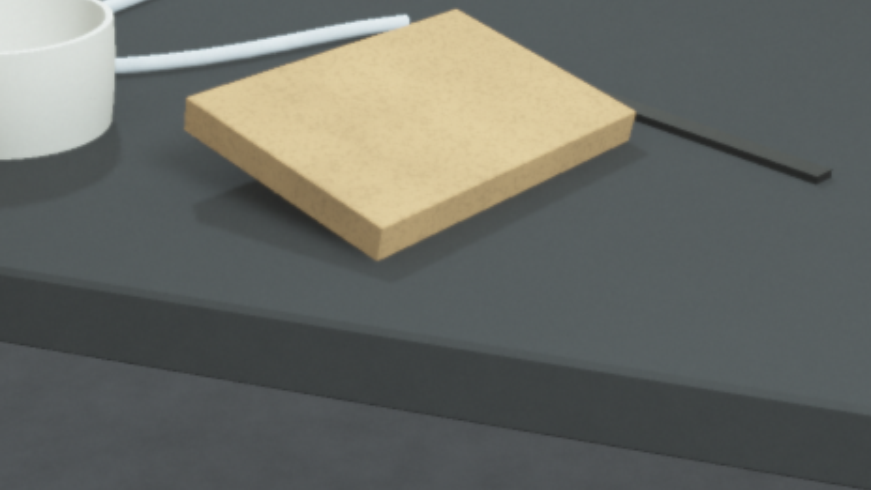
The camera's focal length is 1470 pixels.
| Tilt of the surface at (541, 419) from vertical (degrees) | 0 |
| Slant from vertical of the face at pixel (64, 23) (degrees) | 5 |
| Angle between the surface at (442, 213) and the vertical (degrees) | 11 |
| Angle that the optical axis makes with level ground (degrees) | 26 |
